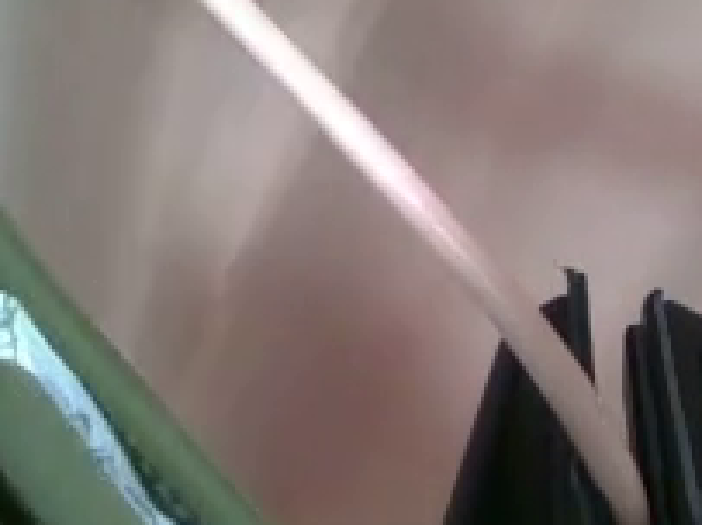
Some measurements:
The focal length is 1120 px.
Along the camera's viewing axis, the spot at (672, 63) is 23.4 inches out.
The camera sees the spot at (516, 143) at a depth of 25.8 inches.
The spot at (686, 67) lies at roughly 23.4 inches from the camera.
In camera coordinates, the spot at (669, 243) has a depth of 26.5 inches.
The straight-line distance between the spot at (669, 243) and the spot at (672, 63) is 5.0 inches.
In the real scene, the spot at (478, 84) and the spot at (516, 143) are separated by 1.8 inches, point to point.
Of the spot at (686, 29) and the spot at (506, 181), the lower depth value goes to the spot at (686, 29).
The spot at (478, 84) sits 24.9 inches from the camera.
